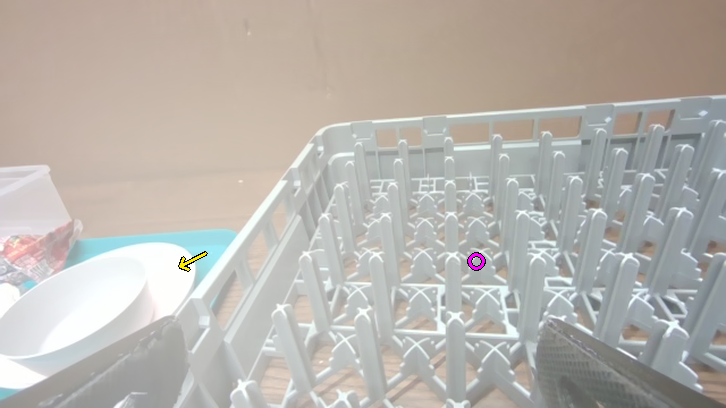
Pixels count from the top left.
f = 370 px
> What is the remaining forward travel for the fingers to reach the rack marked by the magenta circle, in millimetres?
The along-axis distance from the fingertips to the rack marked by the magenta circle works out to 208 mm.
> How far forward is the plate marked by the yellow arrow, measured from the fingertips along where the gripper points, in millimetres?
Only counting the approach direction, the plate marked by the yellow arrow is forward of the fingertip plane by 260 mm.
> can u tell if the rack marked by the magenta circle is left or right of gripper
With respect to the fingers, the rack marked by the magenta circle is located on the right.
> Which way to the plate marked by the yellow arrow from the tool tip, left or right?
To grasp the plate marked by the yellow arrow, the jaws have to slide left.
